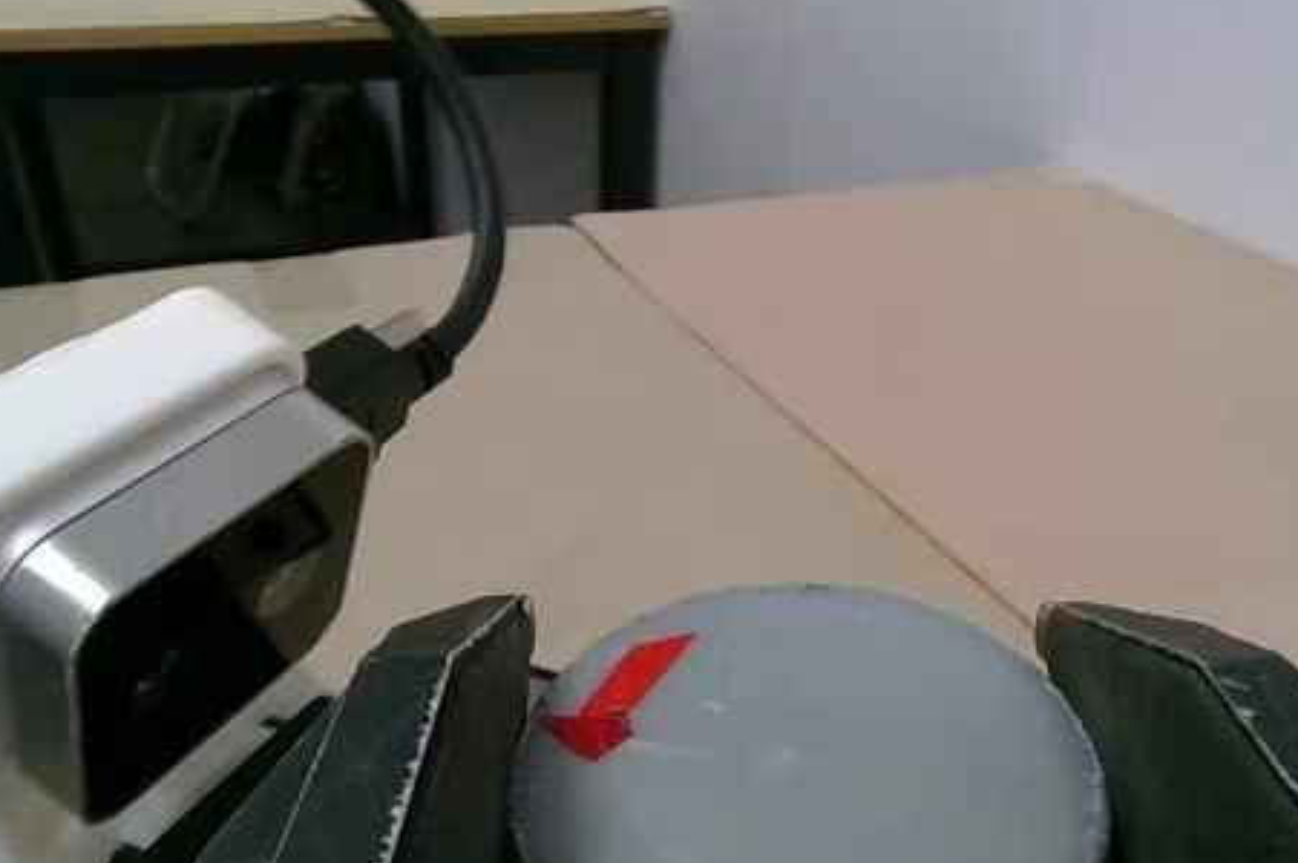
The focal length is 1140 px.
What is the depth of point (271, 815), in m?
0.066
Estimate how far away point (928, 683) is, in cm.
9.2
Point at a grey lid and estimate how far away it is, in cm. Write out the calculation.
Position in the image: (804, 824)
Edges: (516, 842), (1106, 842)
Apparent size = 1106 - 516 = 590 px
True size ≈ 4.2 cm
Depth = focal length × true size / apparent size = 1140 × 4.2 / 590 = 8.1 cm
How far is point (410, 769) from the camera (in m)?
0.068
